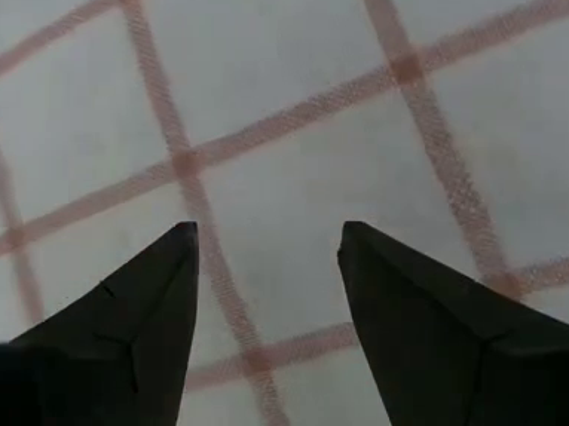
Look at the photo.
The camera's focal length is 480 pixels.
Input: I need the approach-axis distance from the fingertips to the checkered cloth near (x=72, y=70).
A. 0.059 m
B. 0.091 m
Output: B
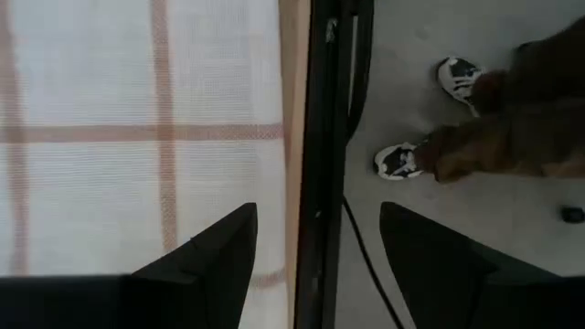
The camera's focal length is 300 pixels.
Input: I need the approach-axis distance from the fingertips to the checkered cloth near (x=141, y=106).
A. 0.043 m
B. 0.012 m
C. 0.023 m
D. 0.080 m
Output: C
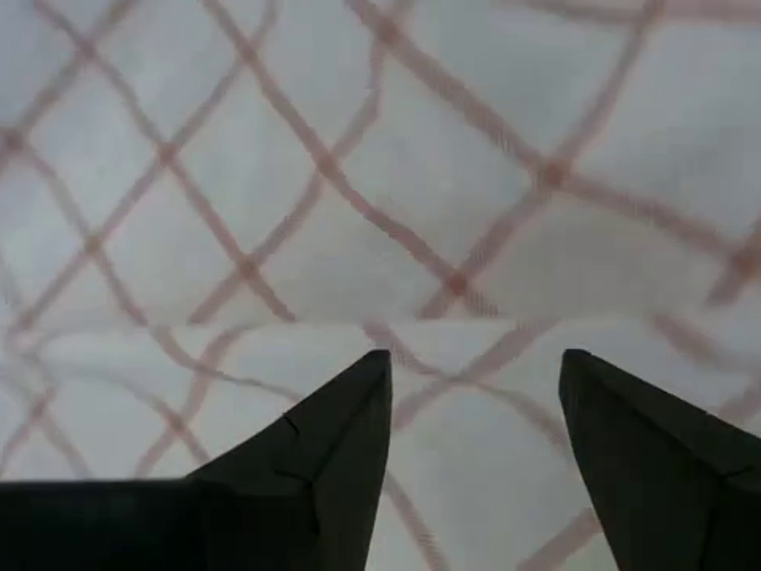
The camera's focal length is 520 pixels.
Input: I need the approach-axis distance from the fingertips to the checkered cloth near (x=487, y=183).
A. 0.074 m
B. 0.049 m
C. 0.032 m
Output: A
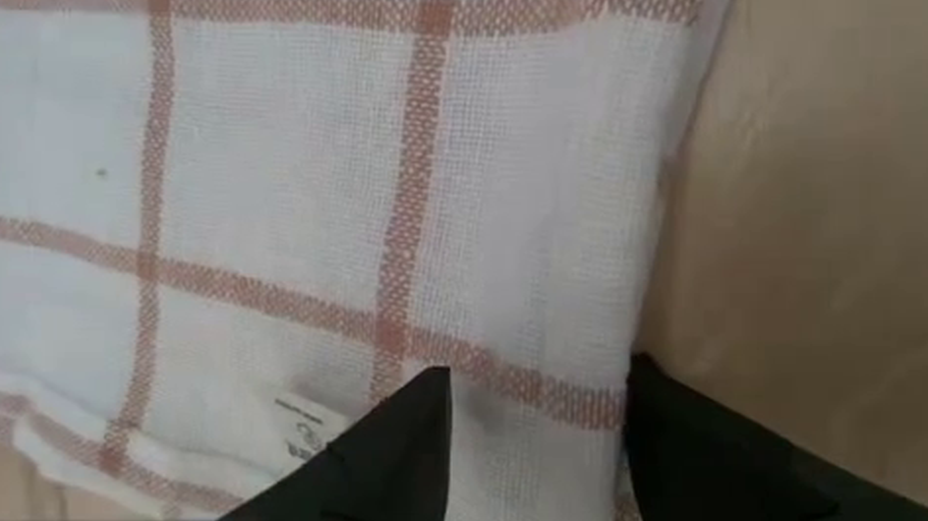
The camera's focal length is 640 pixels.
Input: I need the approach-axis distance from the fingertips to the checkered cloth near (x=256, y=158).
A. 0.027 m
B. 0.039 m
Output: A
